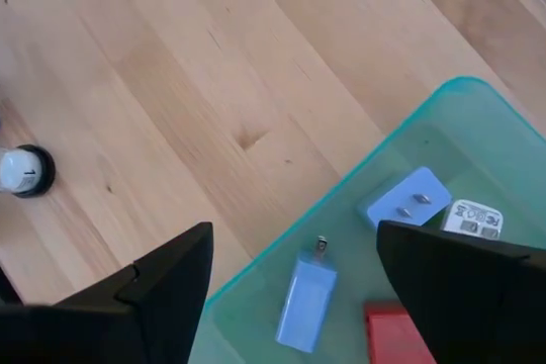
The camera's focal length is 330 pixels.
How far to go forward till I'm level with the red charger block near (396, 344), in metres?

0.073

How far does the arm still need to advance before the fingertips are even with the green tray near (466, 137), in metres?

0.149

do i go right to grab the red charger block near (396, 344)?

Yes.

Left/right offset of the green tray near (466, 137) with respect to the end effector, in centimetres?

right 13.9

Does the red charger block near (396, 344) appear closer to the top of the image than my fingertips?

No.

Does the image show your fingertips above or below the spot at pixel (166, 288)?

Above.

